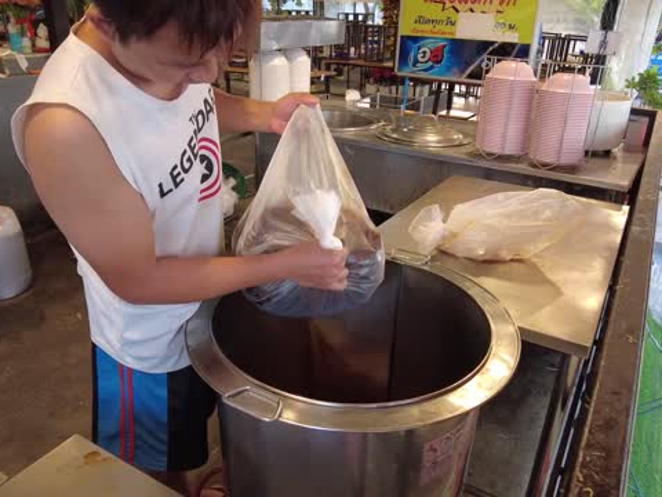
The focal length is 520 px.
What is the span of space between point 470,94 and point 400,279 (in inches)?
233

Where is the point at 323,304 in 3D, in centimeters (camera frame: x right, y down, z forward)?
(-1, 10, 95)

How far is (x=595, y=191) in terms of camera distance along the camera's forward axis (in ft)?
6.37

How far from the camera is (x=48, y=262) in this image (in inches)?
127

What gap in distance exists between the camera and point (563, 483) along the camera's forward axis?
1.90ft

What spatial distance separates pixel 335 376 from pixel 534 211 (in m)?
0.64

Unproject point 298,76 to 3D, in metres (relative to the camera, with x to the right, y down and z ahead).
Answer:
(-0.16, -0.85, 2.59)

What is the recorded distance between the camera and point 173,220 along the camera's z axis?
0.91m

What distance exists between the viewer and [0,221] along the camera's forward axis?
2745 millimetres

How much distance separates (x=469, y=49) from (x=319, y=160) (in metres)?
2.49

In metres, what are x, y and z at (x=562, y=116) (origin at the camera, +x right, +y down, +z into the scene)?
(0.83, -0.47, 1.89)

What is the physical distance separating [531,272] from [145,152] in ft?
3.03

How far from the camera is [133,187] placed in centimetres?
74

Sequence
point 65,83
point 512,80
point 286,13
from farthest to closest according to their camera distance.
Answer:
1. point 286,13
2. point 512,80
3. point 65,83

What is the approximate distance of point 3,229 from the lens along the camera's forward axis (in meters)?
2.72

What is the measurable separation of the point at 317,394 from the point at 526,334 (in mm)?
474

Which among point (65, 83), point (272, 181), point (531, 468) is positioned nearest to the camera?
point (65, 83)

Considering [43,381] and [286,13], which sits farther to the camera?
[286,13]

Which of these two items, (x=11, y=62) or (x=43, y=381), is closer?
(x=43, y=381)

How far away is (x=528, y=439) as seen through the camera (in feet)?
5.31

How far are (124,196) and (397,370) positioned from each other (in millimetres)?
715

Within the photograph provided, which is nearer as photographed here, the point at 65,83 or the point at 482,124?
the point at 65,83

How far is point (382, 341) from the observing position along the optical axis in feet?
3.85
